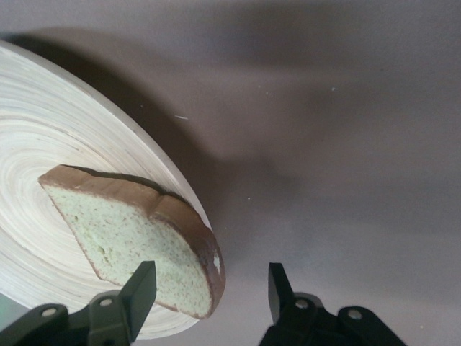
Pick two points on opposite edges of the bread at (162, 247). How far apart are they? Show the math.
True span ~ 14.0 cm
Edge pixels: (52, 200), (224, 275)
Span in pixels = sqrt((224 - 52)**2 + (275 - 200)**2) = 188 px
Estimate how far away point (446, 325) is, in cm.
24.1
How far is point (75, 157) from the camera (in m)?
0.20
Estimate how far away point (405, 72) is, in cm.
14.9
